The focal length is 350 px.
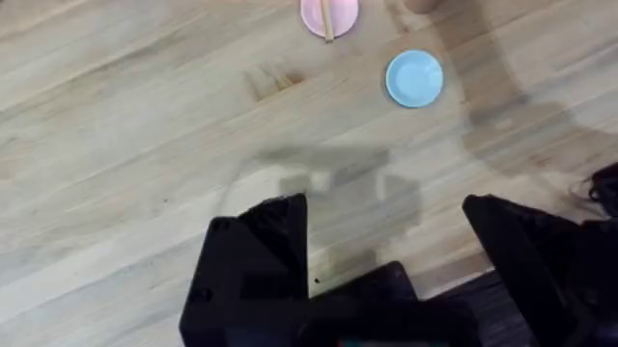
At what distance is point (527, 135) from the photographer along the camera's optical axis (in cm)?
49.9

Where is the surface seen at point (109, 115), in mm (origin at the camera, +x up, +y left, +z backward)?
(88, 278, -497)

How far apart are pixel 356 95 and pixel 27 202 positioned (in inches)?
19.34

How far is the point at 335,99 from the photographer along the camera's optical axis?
497mm

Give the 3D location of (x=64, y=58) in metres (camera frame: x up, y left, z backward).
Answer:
(0.168, 0.341, -0.495)

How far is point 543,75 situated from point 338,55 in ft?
0.95

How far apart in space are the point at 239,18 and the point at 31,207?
15.72 inches

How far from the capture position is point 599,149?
49.9 cm

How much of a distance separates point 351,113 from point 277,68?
12.1cm

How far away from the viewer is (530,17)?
49.5cm

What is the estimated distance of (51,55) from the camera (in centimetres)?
49.5

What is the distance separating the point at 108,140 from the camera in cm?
49.7

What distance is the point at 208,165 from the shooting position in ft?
1.64

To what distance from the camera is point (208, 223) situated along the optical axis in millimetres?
499

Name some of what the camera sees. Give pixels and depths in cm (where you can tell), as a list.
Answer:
- plate (347, 12)
- fork (327, 17): 48.8 cm
